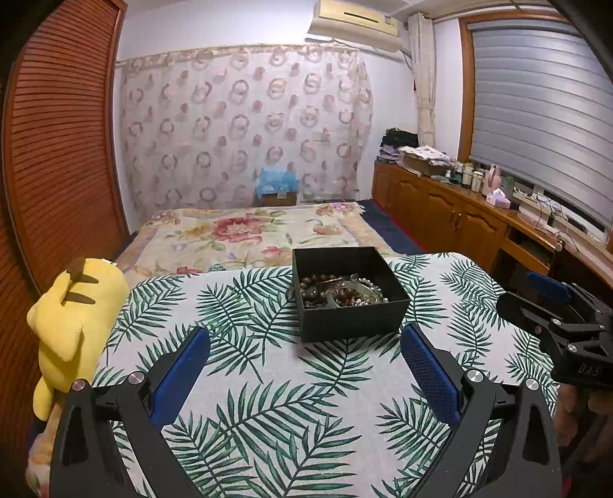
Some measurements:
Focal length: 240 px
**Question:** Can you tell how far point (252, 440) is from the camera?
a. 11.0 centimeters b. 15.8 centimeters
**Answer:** b

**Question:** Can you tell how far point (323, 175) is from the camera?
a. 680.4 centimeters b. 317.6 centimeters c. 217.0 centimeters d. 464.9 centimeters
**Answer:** c

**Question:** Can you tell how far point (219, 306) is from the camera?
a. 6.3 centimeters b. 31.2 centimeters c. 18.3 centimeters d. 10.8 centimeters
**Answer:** b

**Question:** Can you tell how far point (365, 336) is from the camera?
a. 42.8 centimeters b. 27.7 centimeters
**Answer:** b

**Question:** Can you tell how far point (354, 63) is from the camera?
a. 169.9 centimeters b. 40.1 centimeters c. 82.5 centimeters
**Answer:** a

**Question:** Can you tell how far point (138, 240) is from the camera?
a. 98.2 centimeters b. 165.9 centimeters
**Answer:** a

